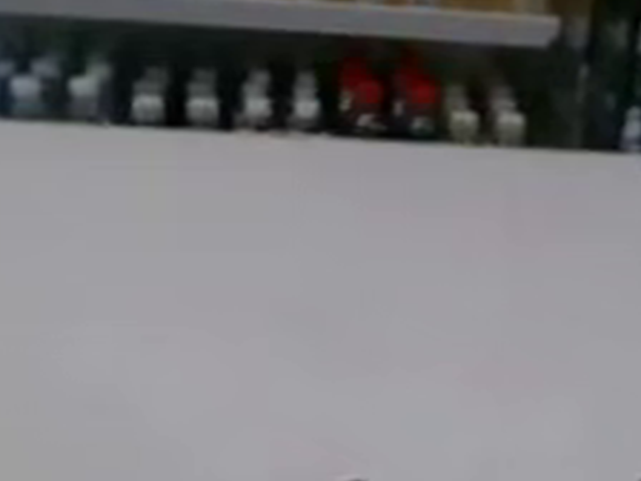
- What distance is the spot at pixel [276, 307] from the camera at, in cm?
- Close to 42.0 cm.
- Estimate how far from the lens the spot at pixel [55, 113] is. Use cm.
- Looks like 133.3 cm.
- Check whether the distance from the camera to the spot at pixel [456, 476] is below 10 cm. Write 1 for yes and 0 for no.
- 0
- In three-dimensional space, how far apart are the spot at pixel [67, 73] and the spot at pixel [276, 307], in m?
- Just about 1.048 m.
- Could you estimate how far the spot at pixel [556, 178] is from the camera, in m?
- Depth: 0.563 m.
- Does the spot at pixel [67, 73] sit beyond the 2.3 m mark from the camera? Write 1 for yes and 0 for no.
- 0
